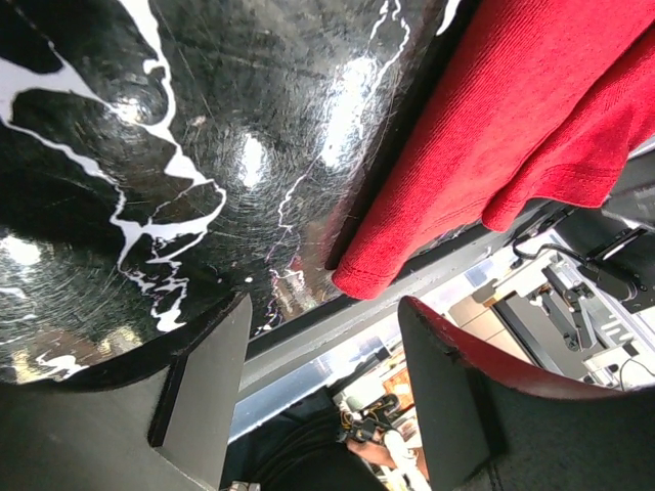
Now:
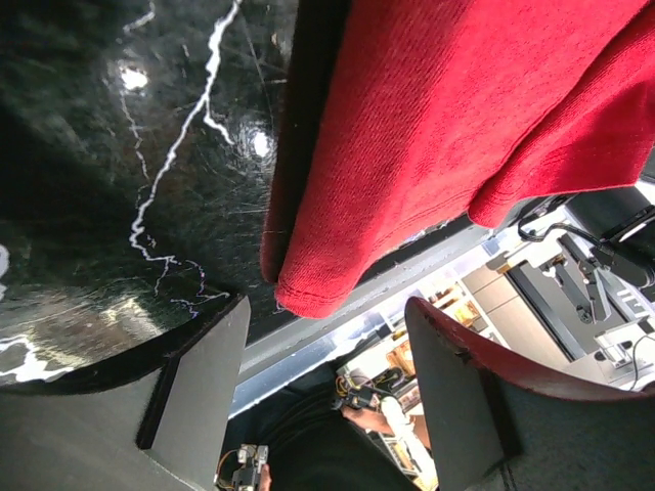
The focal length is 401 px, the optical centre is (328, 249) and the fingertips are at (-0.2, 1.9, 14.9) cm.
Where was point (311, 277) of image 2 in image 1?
[374, 255]
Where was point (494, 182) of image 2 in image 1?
[505, 191]
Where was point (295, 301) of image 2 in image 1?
[352, 281]
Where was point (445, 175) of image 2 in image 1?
[473, 180]
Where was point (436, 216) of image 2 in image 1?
[458, 219]
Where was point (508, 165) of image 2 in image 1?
[517, 177]
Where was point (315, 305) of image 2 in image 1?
[369, 284]
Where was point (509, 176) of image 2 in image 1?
[517, 186]
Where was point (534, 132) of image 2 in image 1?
[538, 150]
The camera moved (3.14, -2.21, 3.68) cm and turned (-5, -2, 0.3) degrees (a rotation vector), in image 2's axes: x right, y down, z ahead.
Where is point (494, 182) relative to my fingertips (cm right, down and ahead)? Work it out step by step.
Match in image 1: (505, 191)
Lens distortion: small
Without the rotation = (505, 191) rotated by (5, 2, -0.3) degrees = (525, 152)
Shift in x = 525 - 494 = 31 px
Pixels from centre = 525 - 328 = 197 px
Depth = (focal length * move right - pixels from centre * move ahead) / shift = (401 * 3.14 - 197 * 3.68) / 31 = (1259.14 - 724.96) / 31 = 534.18 / 31 = 17.2 cm
Right of the camera = (x - centre x) * depth / focal length = (494 - 328) * 17.2 / 401 = 7.1 cm
Down from the camera = (y - centre y) * depth / focal length = (182 - 249) * 17.2 / 401 = -2.9 cm
Offset = (right, down, depth) - fingertips = (7.1, -2.9, 17.2) - (-0.2, 1.9, 14.9) = (7.3, -4.8, 2.3) cm
Would the fingertips close on that exact spot? no
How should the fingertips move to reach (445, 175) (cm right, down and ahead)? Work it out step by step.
Match in image 1: (473, 180)
Lens distortion: small
Without the rotation = (473, 180) rotated by (5, 2, -0.3) degrees = (492, 141)
Shift in x = 492 - 445 = 47 px
Pixels from centre = 492 - 328 = 164 px
Depth = (focal length * move right - pixels from centre * move ahead) / shift = (401 * 3.14 - 164 * 3.68) / 47 = (1259.14 - 603.52) / 47 = 655.62 / 47 = 13.9 cm
Right of the camera = (x - centre x) * depth / focal length = (445 - 328) * 13.9 / 401 = 4.1 cm
Down from the camera = (y - centre y) * depth / focal length = (175 - 249) * 13.9 / 401 = -2.6 cm
Offset = (right, down, depth) - fingertips = (4.1, -2.6, 13.9) - (-0.2, 1.9, 14.9) = (4.3, -4.5, -1.0) cm
Would the fingertips close on that exact spot? no
